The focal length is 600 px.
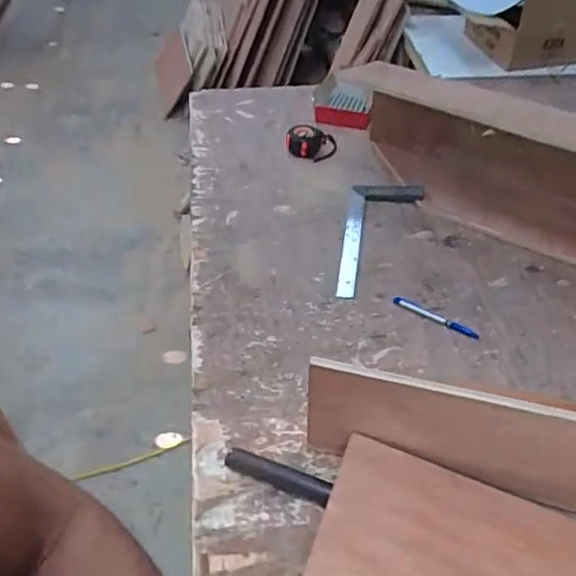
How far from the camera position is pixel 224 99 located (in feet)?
4.323

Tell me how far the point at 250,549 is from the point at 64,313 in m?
1.377

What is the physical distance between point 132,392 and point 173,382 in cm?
11.7

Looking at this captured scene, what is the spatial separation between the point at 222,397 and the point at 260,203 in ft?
1.394

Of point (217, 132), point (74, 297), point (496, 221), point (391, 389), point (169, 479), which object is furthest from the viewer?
point (74, 297)

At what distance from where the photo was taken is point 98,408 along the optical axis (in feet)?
5.481

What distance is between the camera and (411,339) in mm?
881

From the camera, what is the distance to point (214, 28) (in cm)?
228.2

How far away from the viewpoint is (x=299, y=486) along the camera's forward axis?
2.315 ft

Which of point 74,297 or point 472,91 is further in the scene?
point 74,297

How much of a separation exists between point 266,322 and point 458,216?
418 mm

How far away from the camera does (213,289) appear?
949 millimetres

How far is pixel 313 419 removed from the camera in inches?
27.89

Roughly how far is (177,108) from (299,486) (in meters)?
1.963

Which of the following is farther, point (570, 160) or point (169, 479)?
point (169, 479)

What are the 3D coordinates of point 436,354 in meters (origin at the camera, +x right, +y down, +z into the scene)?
(0.215, 0.097, 0.856)

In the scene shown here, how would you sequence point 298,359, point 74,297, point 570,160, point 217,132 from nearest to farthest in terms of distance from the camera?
point 298,359 < point 570,160 < point 217,132 < point 74,297

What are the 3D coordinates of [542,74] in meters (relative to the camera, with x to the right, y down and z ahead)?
(0.600, -0.500, 1.427)

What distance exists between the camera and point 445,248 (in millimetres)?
1030

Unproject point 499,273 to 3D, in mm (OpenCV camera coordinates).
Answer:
(352, -24, 989)

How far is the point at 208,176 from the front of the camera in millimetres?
1128

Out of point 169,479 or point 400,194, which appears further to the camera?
point 169,479

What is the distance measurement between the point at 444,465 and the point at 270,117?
0.946 metres
